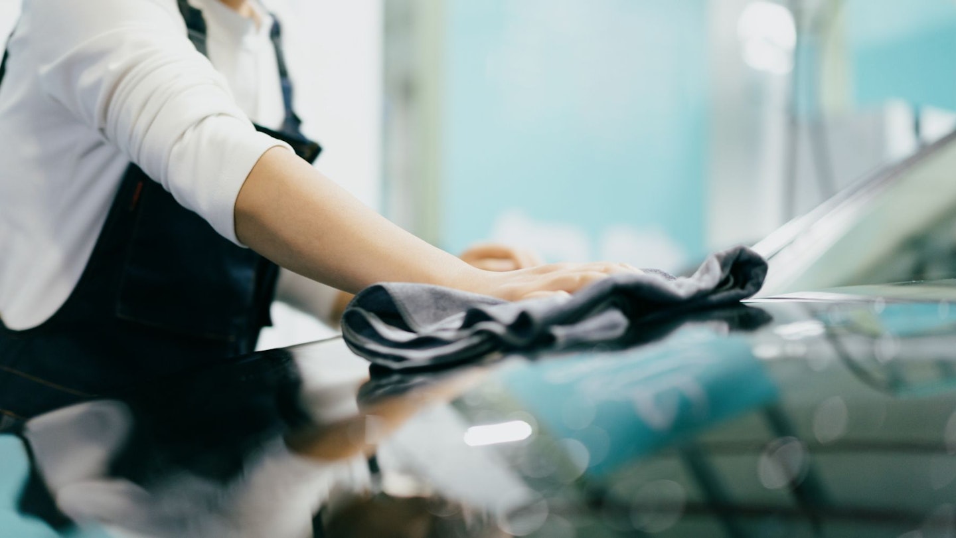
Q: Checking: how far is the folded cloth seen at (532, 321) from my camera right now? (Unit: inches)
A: About 35.6 inches.
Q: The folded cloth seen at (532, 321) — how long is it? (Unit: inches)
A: It measures roughly 14.2 inches.
